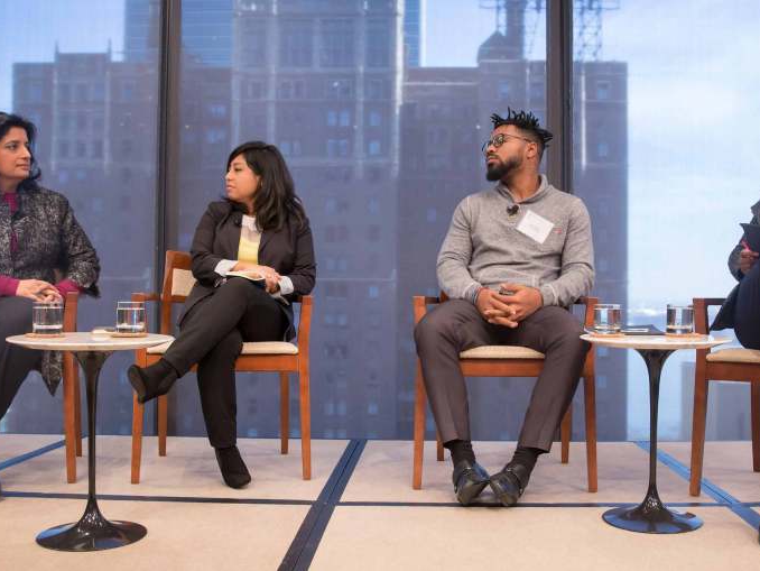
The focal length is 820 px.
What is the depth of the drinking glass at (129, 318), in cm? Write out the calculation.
Endpoints: (130, 300), (130, 335)
Physical size ≈ 9.3 cm
Apparent size = 335 − 300 = 35 px
Depth = focal length × physical size / apparent size = 820 × 9.3 / 35 = 217.9 cm
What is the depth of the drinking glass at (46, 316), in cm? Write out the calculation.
Endpoints: (48, 302), (48, 334)
Physical size ≈ 8.6 cm
Apparent size = 334 − 302 = 32 px
Depth = focal length × physical size / apparent size = 820 × 8.6 / 32 = 220.4 cm
